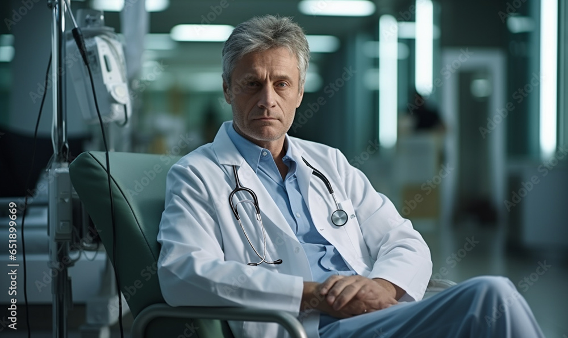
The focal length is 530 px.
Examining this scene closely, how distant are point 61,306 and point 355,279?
961mm

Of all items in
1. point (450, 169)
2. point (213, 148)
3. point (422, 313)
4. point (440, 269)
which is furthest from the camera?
point (450, 169)

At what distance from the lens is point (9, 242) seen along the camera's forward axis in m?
2.00

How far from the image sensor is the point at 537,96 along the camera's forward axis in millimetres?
6320

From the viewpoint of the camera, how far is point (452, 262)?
433cm

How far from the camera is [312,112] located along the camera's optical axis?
15273 millimetres

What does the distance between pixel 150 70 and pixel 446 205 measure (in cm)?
806

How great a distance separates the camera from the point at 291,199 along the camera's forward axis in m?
1.58

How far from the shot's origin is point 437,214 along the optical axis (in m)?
7.18

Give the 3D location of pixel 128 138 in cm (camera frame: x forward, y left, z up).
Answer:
(333, 98, 19)

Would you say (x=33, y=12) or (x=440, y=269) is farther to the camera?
(x=33, y=12)

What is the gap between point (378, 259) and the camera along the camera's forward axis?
1528 millimetres

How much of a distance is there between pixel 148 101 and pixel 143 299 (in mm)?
13805

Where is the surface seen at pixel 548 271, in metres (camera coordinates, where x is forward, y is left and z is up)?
(4.36, -2.17, -0.84)

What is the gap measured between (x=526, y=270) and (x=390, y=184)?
4.16m

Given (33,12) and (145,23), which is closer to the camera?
(145,23)

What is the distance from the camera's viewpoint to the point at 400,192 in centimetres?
732

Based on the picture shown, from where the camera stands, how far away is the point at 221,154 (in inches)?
61.7

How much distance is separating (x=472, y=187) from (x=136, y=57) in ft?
22.0

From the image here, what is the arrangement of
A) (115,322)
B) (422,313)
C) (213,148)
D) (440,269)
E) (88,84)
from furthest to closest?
(440,269) → (115,322) → (88,84) → (213,148) → (422,313)

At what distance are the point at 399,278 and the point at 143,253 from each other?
678 mm

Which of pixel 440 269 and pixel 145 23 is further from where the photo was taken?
pixel 440 269

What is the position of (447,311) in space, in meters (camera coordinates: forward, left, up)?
(1.17, -0.36, -0.31)
